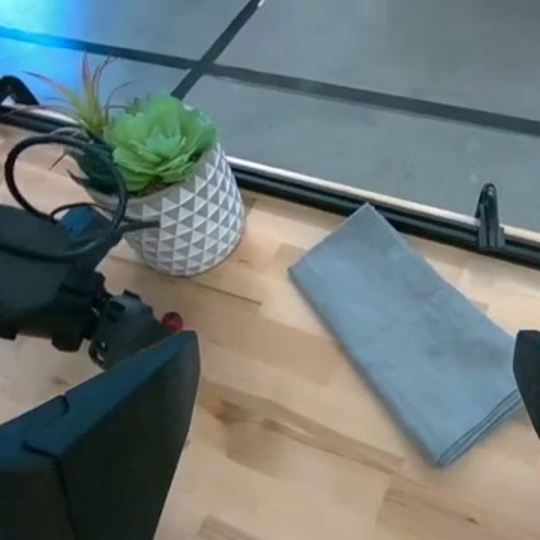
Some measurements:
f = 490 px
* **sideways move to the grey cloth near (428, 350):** Right by 0.082 m.
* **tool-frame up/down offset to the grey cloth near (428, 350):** Down by 0.170 m.
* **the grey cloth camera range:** 0.444 m.
